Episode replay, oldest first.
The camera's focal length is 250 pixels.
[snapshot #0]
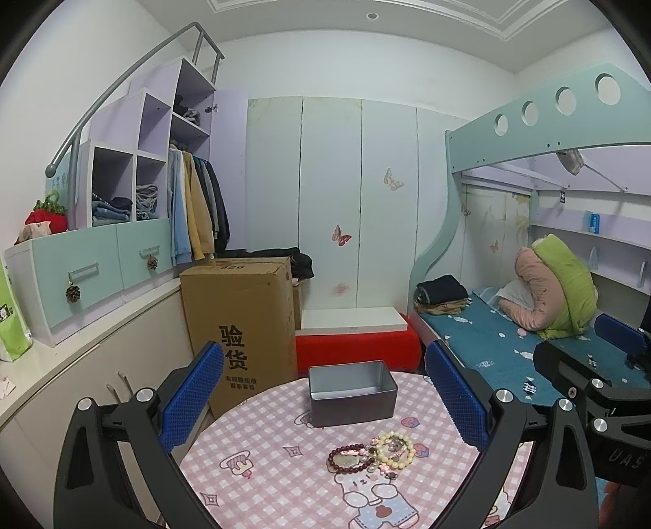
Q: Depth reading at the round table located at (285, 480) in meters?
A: roughly 0.26 meters
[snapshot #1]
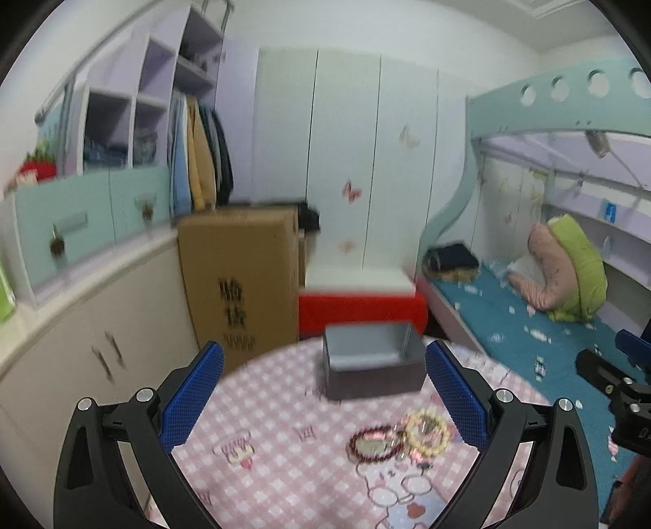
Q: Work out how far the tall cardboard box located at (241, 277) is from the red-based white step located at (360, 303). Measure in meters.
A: roughly 0.71 meters
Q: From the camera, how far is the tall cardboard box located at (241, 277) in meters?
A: roughly 0.92 meters
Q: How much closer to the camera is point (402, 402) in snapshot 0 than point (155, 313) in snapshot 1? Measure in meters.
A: 0.33 meters
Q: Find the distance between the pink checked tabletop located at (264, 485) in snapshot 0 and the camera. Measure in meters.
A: roughly 0.25 meters
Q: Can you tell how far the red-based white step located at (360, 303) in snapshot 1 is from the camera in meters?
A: roughly 1.39 meters
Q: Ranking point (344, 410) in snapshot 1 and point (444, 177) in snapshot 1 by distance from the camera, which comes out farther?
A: point (444, 177) in snapshot 1
